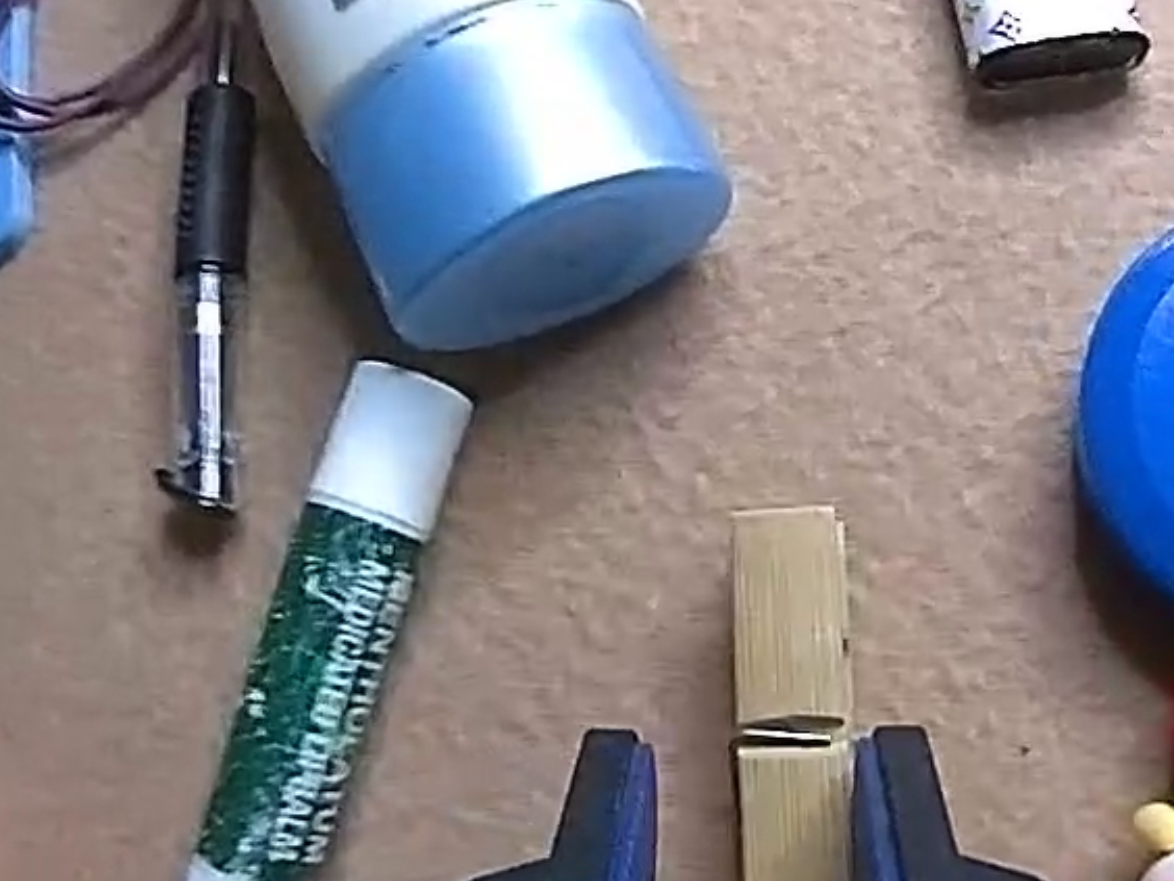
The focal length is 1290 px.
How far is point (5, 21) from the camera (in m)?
0.196
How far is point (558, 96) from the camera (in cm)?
13.8
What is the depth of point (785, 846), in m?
0.126
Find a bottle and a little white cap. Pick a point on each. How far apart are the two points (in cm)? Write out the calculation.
Bottle: pixel (471, 67), depth ≈ 13.9 cm
Little white cap: pixel (402, 425), depth ≈ 14.5 cm
Gap in the image plane ≈ 4.1 cm
Depth gap = 14.5 - 13.9 = 0.6 cm
Total distance = sqrt(gap in the image plane^2 + depth gap^2) = sqrt(4.1^2 + 0.6^2) = 4.1 cm
